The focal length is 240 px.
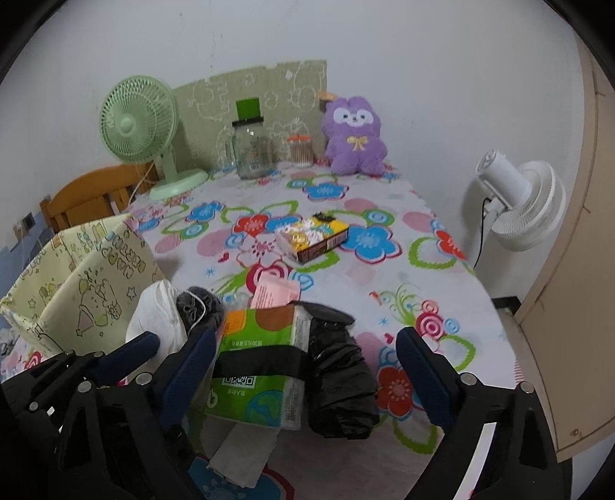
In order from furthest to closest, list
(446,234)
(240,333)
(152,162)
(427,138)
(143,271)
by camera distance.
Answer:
(152,162) → (427,138) → (446,234) → (143,271) → (240,333)

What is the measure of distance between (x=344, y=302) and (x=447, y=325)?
0.099 metres

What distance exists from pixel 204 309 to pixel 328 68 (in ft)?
1.997

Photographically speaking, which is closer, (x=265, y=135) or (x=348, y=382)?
(x=348, y=382)

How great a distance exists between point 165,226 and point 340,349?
37.6 centimetres

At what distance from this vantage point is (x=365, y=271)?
0.241 meters

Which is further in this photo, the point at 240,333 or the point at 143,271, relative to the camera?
the point at 143,271

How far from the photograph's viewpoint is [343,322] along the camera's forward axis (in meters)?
0.169

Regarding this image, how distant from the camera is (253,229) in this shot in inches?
12.86

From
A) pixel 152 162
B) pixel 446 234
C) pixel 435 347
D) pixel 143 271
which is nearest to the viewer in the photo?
pixel 435 347

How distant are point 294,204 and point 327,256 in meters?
0.148

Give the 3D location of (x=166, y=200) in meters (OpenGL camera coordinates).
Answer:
(-0.331, 0.151, -0.482)

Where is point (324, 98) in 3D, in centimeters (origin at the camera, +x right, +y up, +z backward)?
(4.6, 40.7, -47.9)

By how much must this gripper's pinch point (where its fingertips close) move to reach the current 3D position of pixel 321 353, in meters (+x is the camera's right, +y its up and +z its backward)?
(0.009, -0.021, -0.014)

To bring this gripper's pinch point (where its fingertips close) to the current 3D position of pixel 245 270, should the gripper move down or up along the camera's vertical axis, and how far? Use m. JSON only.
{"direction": "up", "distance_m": 0.029}

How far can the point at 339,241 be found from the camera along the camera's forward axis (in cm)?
27.3

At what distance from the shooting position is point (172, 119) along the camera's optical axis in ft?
1.224

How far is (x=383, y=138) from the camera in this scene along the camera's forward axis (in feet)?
1.805

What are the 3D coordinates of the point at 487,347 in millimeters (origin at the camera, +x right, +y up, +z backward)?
(159, -73, -152)

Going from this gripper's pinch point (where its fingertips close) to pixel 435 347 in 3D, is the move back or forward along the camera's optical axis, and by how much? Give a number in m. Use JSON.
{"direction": "forward", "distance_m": 0.035}

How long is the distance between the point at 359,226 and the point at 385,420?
0.242 metres

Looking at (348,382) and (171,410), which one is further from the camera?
(348,382)

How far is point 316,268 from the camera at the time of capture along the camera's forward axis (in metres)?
0.252

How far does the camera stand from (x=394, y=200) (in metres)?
0.373

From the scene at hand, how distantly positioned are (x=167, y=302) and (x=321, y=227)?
0.603 feet

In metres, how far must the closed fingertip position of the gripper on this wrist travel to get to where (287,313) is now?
0.015

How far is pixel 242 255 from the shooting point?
281mm
